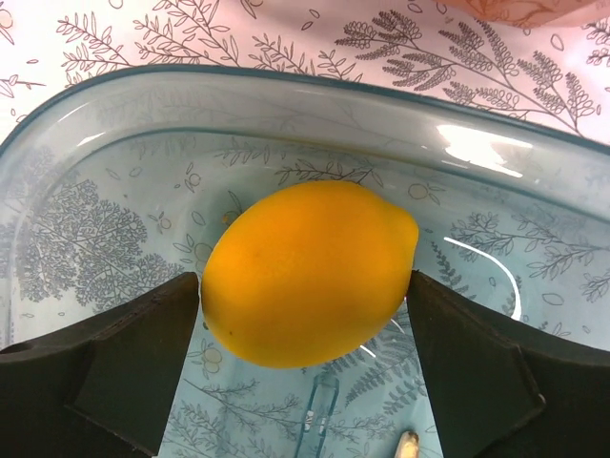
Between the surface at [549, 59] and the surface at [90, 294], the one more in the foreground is the surface at [549, 59].
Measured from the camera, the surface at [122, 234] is 0.193 metres away.
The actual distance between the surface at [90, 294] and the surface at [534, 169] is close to 0.231 metres.
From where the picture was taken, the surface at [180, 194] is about 0.183 metres away.
